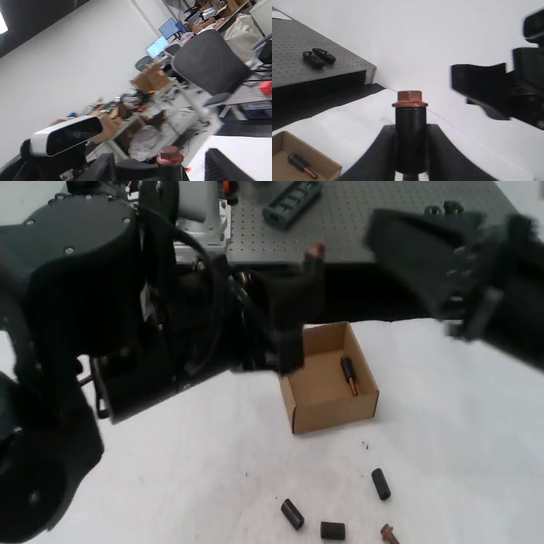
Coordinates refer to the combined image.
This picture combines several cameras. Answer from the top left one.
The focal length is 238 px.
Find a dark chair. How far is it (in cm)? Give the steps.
Location: (209, 64)
Opposite edges: (193, 82), (230, 49)
Size in the image = sqrt((230 - 193)^2 + (82 - 49)^2) = 50 px
Actual size: about 32.3 cm
Depth = focal length * actual size / size in the image = 238 * 32.3 / 50 = 153.7 cm
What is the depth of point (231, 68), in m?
1.497
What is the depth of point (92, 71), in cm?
314.4
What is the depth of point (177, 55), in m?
1.443
